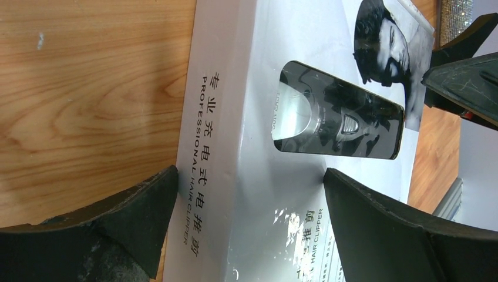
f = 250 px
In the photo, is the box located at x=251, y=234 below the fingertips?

Yes.

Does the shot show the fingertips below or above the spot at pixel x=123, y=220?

Above.

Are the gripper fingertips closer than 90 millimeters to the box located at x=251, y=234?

Yes.

